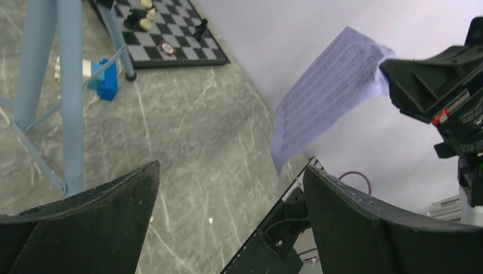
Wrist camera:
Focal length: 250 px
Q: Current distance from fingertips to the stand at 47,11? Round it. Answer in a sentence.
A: Right now, the stand at 47,11 is 18 cm from the gripper tips.
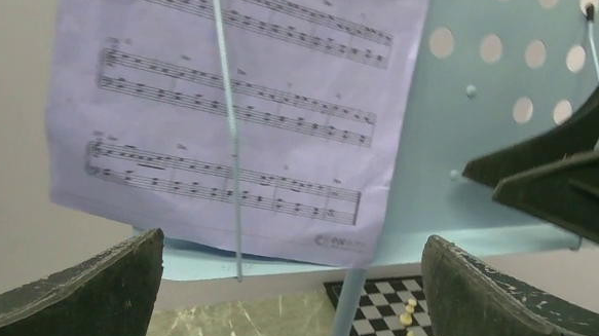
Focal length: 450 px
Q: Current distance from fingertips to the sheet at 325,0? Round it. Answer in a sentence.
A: Right now, the sheet at 325,0 is 18 cm from the gripper tips.
